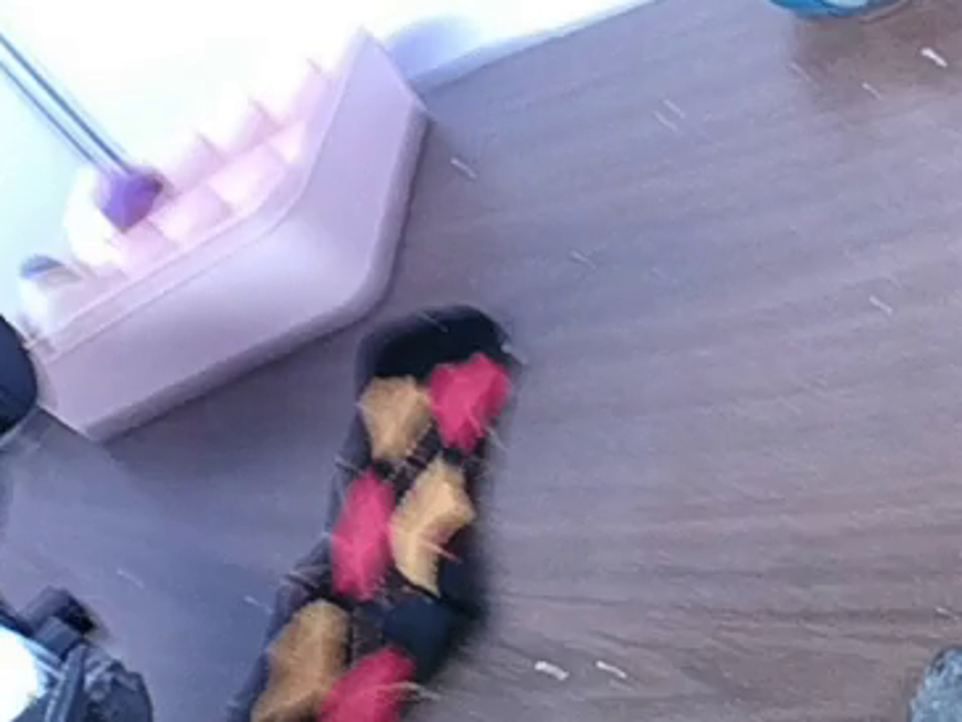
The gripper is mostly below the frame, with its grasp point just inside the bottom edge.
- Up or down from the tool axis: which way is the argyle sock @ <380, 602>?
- Down.
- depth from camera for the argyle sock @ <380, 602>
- Roughly 29.8 centimeters.
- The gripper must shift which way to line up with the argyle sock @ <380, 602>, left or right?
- Left.
